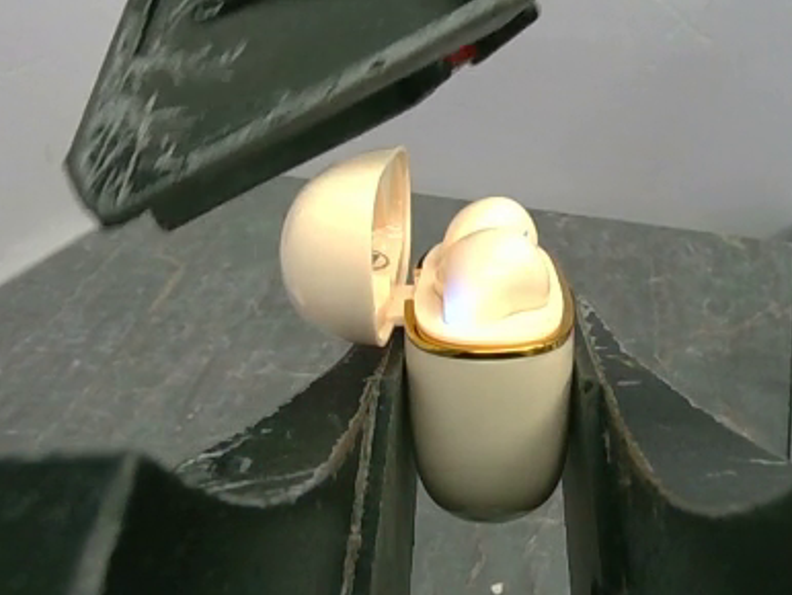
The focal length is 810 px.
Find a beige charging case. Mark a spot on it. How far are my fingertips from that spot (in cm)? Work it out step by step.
Where the fingertips would meet: pixel (495, 314), depth ≈ 14.9 cm
Beige charging case: pixel (485, 312), depth ≈ 10.2 cm
Forward = object depth - fingertip depth = 10.2 - 14.9 = -4.7 cm
Right of the fingertips ≈ -0.1 cm
Down from the fingertips ≈ -0.6 cm
Distance = √(forward² + right² + down²) = √((-4.7)² + (-0.1)² + (-0.6)²) = 4.7 cm
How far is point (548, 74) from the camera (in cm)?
84.2
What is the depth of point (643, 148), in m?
0.84
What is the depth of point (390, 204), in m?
0.11
